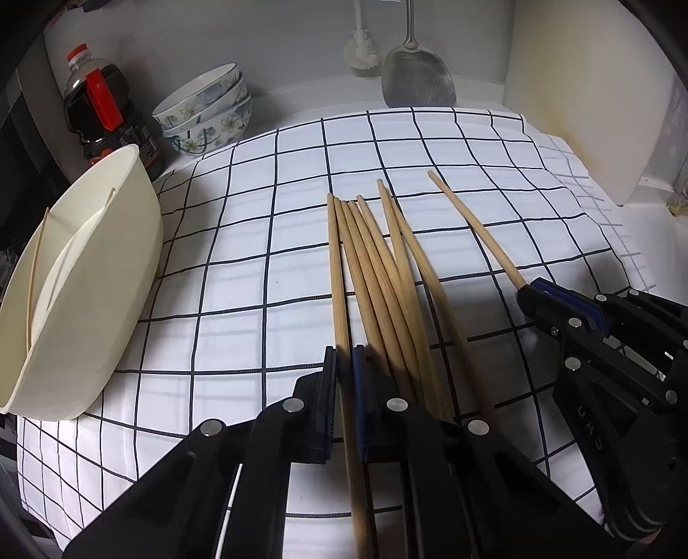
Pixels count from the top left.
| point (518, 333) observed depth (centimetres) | 12.6 |
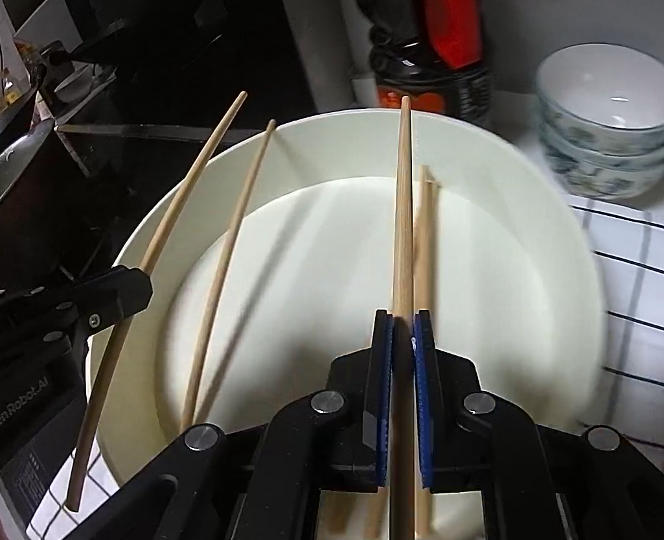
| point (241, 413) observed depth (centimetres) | 22.4 |
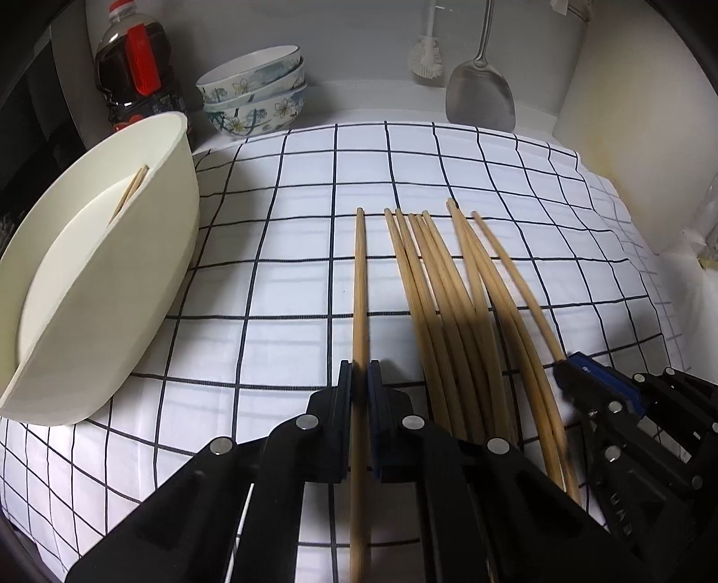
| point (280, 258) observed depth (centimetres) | 16.7 |
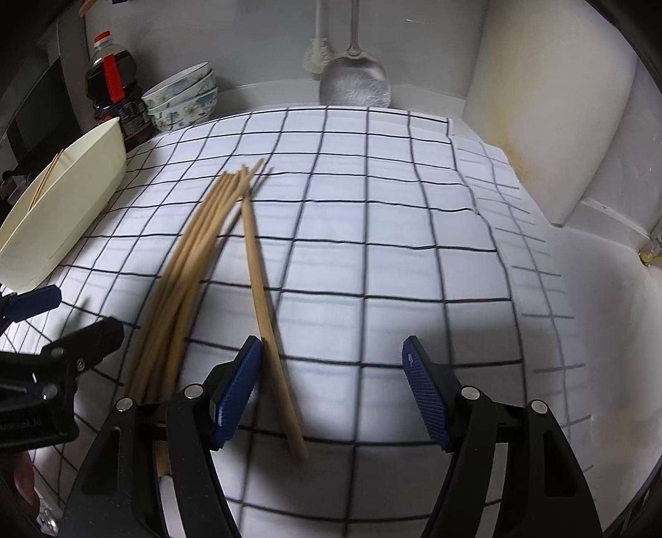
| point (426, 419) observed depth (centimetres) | 7.8 |
